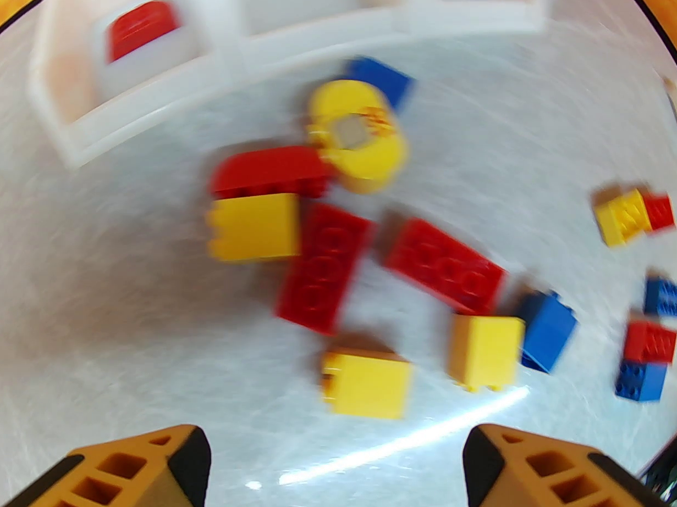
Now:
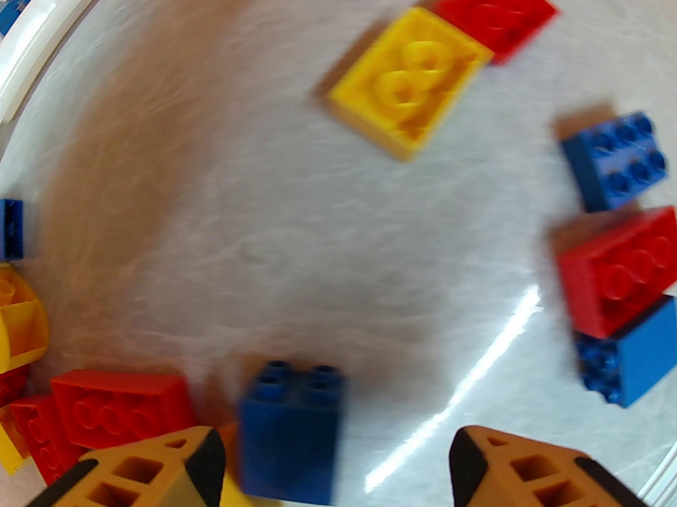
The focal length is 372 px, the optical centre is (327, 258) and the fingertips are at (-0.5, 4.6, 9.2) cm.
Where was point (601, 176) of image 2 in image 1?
[659, 299]
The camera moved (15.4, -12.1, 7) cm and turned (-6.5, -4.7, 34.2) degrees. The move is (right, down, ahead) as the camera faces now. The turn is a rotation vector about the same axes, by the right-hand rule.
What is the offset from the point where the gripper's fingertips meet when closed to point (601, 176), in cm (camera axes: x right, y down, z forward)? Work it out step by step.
In image 1: (659, 299)
Lens distortion: too large to triangulate
Depth by eye: about 10.3 cm
Right of the camera: about 10.0 cm
Down from the camera: about -3.0 cm
From the fingertips = (right, down, depth) - fingertips = (10.0, -3.0, 10.3) - (-0.5, 4.6, 9.2) = (10.5, -7.6, 1.1) cm
Between the fingers? no
